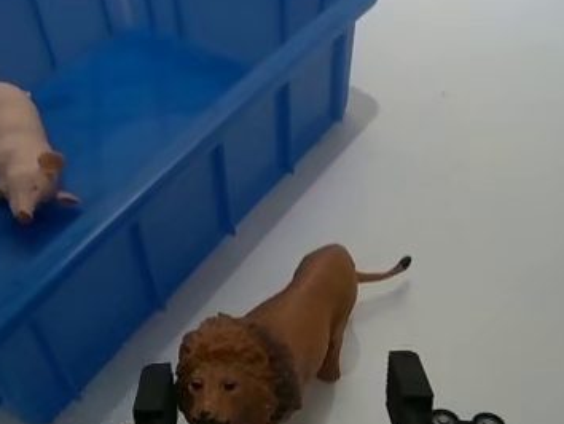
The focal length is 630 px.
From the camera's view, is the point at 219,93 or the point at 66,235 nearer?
the point at 66,235

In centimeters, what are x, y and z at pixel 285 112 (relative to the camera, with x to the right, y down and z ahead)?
(0.2, -4.3, 27.4)

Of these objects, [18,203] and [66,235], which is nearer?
[66,235]

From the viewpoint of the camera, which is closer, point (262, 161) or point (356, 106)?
point (262, 161)

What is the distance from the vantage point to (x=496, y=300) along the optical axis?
256mm

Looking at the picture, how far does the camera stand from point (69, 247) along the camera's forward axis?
7.13 inches

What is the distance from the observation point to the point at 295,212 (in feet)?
0.949

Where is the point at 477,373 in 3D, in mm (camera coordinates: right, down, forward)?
(72, 60, 234)

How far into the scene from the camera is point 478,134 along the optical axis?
32.6 cm

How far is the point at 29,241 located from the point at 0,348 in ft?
0.353

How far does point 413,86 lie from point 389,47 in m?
0.042

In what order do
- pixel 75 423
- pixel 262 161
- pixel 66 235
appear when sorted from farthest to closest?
1. pixel 262 161
2. pixel 75 423
3. pixel 66 235

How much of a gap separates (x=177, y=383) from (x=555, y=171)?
0.737 ft

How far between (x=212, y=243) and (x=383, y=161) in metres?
0.099

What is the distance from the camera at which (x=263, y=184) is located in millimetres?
289

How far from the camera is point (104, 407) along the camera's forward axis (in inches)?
8.79

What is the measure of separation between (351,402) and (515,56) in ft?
0.809

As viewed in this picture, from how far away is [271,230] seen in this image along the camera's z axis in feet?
0.926

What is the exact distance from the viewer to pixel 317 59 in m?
0.283

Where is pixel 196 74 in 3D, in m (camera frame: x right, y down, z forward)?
(-0.049, -0.079, 0.360)

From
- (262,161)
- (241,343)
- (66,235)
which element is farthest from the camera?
(262,161)

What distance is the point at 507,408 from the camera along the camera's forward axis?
0.224 m

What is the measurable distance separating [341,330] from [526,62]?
0.231m
